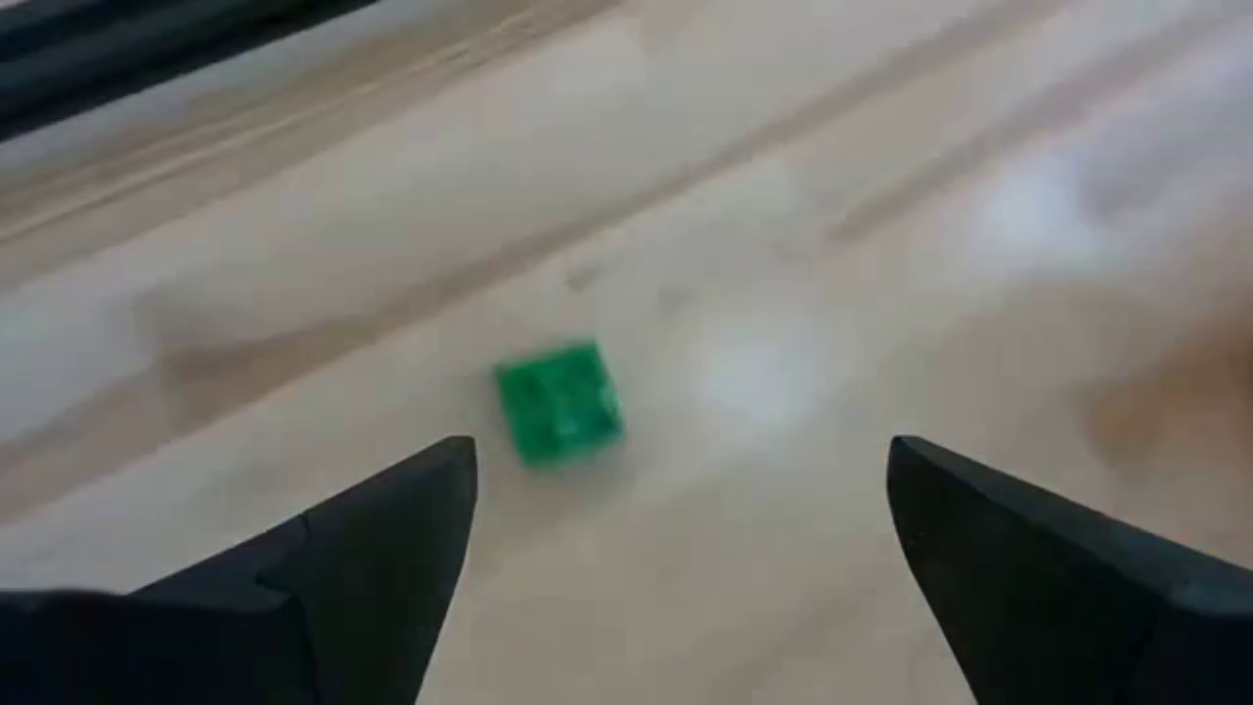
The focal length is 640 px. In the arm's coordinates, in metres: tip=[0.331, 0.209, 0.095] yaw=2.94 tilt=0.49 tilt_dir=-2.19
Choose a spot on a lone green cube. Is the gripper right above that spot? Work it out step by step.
Lone green cube: at (562, 404)
Spot straight below the gripper: (604, 446)
Offset right in the picture ~ -0.013 m
Offset up in the picture ~ 0.013 m
Picture right, in the arm's axes = (cos(yaw), sin(yaw)) = (cos(2.94), sin(2.94)) = (-0.980, 0.200)
Picture up, in the arm's axes = (-sin(yaw), cos(yaw)) = (-0.200, -0.980)
Move = offset right * picture right + offset up * picture up = -0.013 * (-0.980, 0.200) + 0.013 * (-0.200, -0.980) = (0.010, -0.015) m
Goal = tip + move = (0.331, 0.209) + (0.010, -0.015) = (0.341, 0.194) m
Distance to move = sqrt(0.010**2 + (-0.015)**2) = 0.018 m
Lined up (within 0.02 m)? 0.018 < 0.02, so yes
